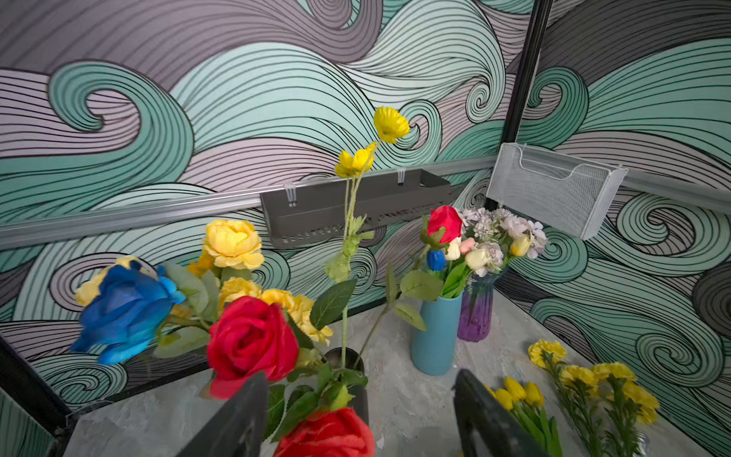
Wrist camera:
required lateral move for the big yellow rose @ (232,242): Left.
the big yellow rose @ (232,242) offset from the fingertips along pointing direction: 0.17 m.
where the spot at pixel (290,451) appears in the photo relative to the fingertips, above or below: Below.
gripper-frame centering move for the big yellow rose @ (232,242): Left by 0.13 m, down by 0.04 m.
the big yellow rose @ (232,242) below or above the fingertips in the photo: Above.
